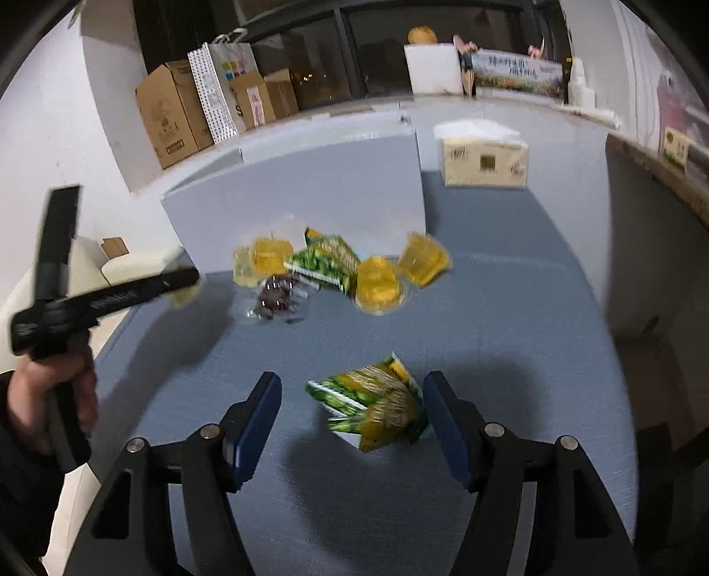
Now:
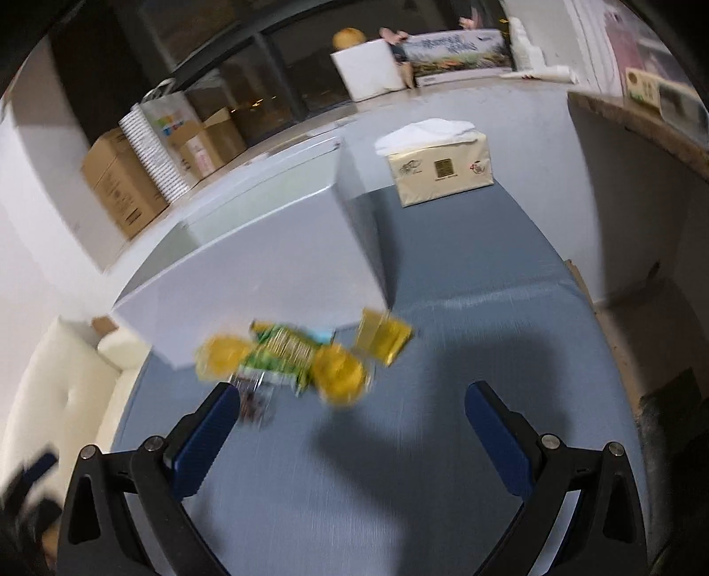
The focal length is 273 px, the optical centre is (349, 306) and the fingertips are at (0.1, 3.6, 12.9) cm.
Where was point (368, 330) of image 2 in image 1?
[414, 250]
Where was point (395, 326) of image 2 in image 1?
[437, 251]
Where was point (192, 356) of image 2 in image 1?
[228, 258]
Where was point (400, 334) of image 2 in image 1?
[439, 260]
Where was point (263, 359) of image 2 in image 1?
[312, 259]
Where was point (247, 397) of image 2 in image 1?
[283, 294]
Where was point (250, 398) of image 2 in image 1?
[285, 295]
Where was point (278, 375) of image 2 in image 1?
[322, 277]
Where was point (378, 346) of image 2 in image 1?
[418, 268]
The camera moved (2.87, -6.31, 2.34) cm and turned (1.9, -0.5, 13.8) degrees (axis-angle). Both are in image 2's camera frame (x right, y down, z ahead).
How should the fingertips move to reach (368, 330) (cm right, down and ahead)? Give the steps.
In image 1: (414, 250)
Lens distortion: small
Without the rotation = (414, 250) rotated by (-1.9, 0.5, -13.8) degrees = (402, 245)
Disparity in y = 245 - 330 = -85 px
Pixels from centre = 245 - 306 = -61 px
Depth = (focal length · move down - pixels from centre · move ahead) / disparity = (273 · (-6.31) - (-61) · 2.34) / (-85) = (-1722.63 - (-142.74)) / (-85) = -1579.89 / (-85) = 18.6 cm
Right of the camera = (x - centre x) · depth / focal length = (368 - 349) · 18.6 / 273 = 1.3 cm
Down from the camera = (y - centre y) · depth / focal length = (330 - 306) · 18.6 / 273 = 1.6 cm
From the fingertips = (right, down, depth) - fingertips = (1.3, 1.6, 18.6) - (0.1, 3.6, 12.9) = (1.2, -2.0, 5.7) cm
Between the fingers? no
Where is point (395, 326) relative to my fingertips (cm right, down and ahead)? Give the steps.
In image 1: (437, 251)
Lens distortion: small
Without the rotation = (437, 251) rotated by (-1.9, 0.5, -13.8) degrees = (424, 241)
Disparity in y = 241 - 326 = -85 px
Pixels from centre = 241 - 306 = -65 px
Depth = (focal length · move down - pixels from centre · move ahead) / disparity = (273 · (-6.31) - (-65) · 2.34) / (-85) = (-1722.63 - (-152.1)) / (-85) = -1570.53 / (-85) = 18.5 cm
Right of the camera = (x - centre x) · depth / focal length = (395 - 349) · 18.5 / 273 = 3.1 cm
Down from the camera = (y - centre y) · depth / focal length = (326 - 306) · 18.5 / 273 = 1.4 cm
From the fingertips = (right, down, depth) - fingertips = (3.1, 1.4, 18.5) - (0.1, 3.6, 12.9) = (3.0, -2.2, 5.6) cm
Between the fingers? no
